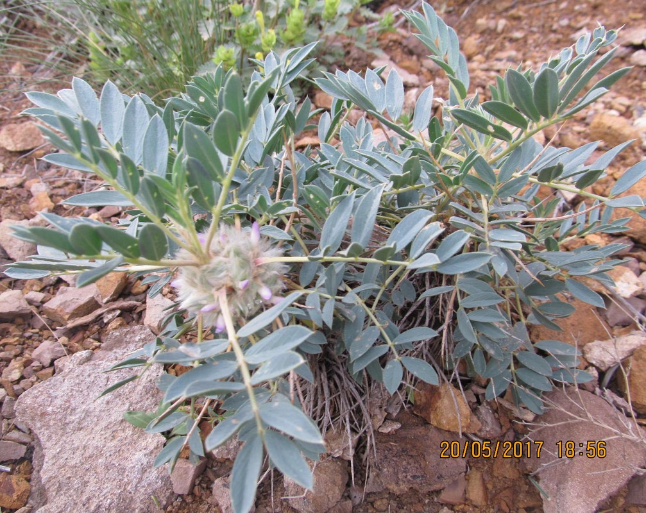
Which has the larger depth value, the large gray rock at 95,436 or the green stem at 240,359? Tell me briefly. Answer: The large gray rock is the farther one.
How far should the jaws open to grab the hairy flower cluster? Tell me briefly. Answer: Probably around 59 mm.
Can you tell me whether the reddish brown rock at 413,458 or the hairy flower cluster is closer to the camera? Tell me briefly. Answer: The hairy flower cluster is closest.
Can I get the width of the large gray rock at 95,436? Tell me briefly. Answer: Probably around 102 mm.
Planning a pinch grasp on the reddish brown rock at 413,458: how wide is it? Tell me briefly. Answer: Roughly 62 mm.
